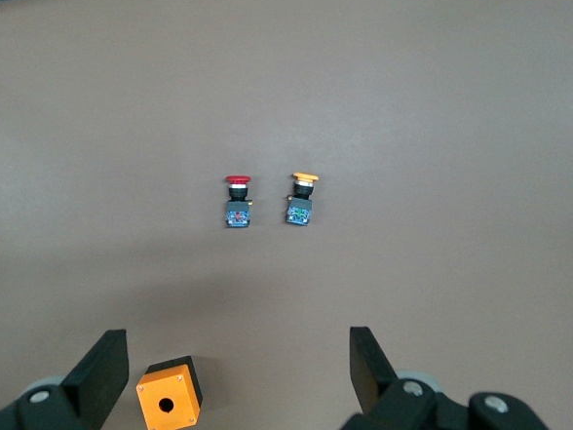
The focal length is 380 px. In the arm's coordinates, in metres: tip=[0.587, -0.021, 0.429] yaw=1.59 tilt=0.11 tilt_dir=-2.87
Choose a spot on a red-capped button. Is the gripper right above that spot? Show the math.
Red-capped button: pixel (234, 178)
Going straight down, the gripper lands at: (261, 231)
Error right in the image: about -0.039 m
Error up in the image: about 0.083 m
Image right, in the arm's axes = (cos(yaw), sin(yaw)) = (cos(1.59), sin(1.59)) = (-0.019, 1.000)
Image up, in the arm's axes = (-sin(yaw), cos(yaw)) = (-1.000, -0.019)
Move = error right * image right + error up * image up = -0.039 * (-0.019, 1.000) + 0.083 * (-1.000, -0.019) = (-0.082, -0.041) m
New position = tip + move = (0.587, -0.021) + (-0.082, -0.041) = (0.505, -0.062) m
Distance to move = sqrt((-0.082)^2 + (-0.041)^2) = 0.092 m
Lined up (within 0.02 m)? 0.092 >= 0.02, so no
